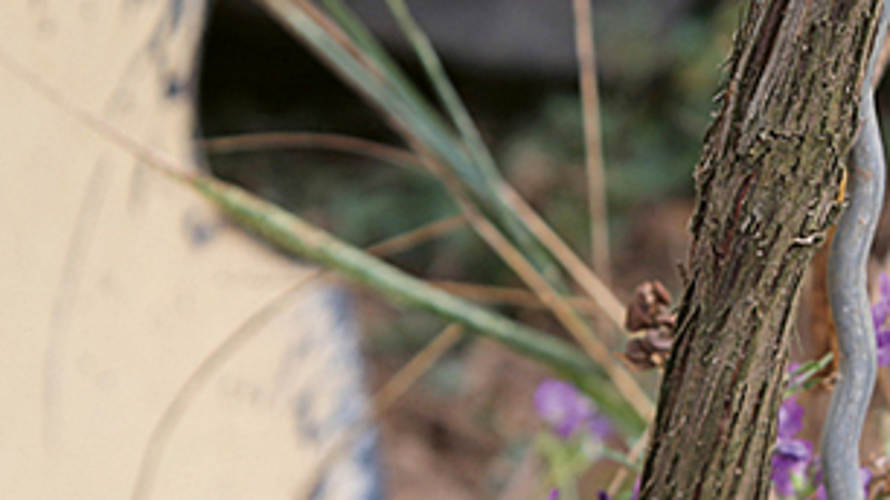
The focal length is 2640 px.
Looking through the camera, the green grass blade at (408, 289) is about 57 centimeters away.
